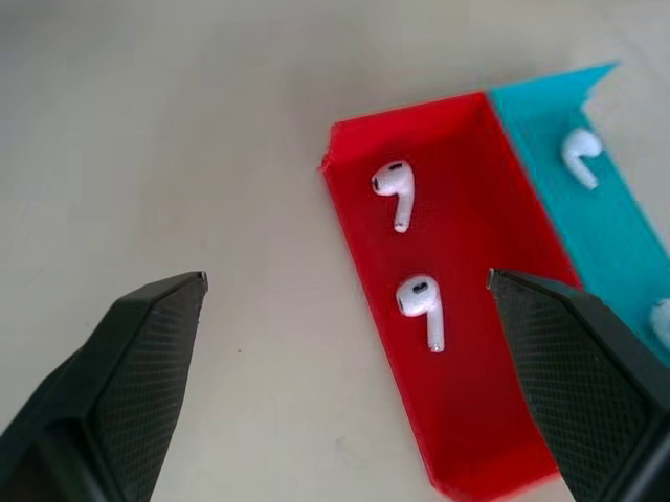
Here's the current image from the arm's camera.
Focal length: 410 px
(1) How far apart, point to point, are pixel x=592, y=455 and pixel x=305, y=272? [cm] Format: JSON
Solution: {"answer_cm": 16.8}
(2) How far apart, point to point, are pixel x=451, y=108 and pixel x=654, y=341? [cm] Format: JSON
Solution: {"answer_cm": 16.7}
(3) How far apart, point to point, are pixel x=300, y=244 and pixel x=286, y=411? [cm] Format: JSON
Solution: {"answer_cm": 8.6}
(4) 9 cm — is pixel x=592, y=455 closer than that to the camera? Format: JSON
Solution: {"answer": true}
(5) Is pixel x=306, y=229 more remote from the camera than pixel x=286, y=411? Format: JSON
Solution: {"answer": true}
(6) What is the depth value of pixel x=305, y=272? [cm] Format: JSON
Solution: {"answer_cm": 22.2}
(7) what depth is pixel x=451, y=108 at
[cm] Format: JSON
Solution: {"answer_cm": 22.1}
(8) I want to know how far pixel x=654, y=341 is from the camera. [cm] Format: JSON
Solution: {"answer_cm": 22.0}
